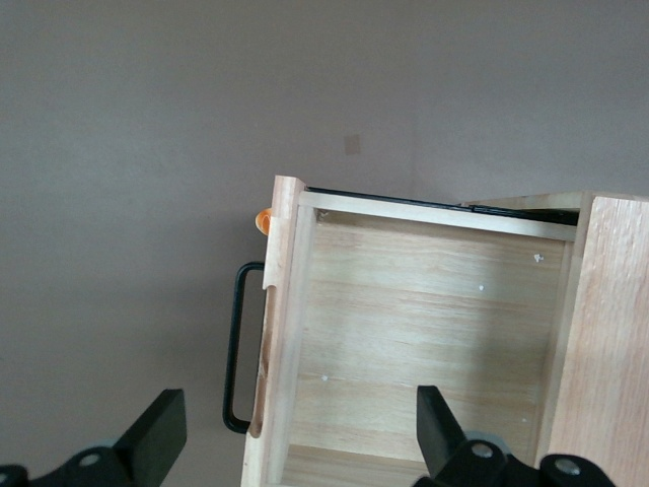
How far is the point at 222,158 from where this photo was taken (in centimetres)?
61.1

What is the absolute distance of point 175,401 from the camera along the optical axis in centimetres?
13.9

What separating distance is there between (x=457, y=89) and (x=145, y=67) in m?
0.479

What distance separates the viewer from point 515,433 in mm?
425

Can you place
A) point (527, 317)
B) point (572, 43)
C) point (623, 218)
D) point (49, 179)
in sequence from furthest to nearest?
1. point (49, 179)
2. point (572, 43)
3. point (527, 317)
4. point (623, 218)

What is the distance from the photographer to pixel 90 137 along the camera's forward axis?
2.011 ft

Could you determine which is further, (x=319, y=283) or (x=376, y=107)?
(x=376, y=107)

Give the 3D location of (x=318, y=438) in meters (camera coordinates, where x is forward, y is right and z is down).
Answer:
(0.431, -0.010, 0.208)

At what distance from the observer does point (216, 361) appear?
64.1cm

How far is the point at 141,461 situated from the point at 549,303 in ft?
1.339

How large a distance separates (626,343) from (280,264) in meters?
0.270

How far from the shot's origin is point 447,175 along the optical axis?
23.87 inches

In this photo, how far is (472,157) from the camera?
603 millimetres

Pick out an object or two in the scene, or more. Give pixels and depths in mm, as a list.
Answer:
- handle (234, 351): 374 mm
- roll (261, 220): 592 mm
- panel (275, 325): 321 mm

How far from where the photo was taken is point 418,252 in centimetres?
40.7

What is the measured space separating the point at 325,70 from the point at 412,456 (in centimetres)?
53.4

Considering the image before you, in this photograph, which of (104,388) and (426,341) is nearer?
(426,341)

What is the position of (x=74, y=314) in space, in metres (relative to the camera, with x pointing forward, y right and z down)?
(0.640, -0.414, 0.106)
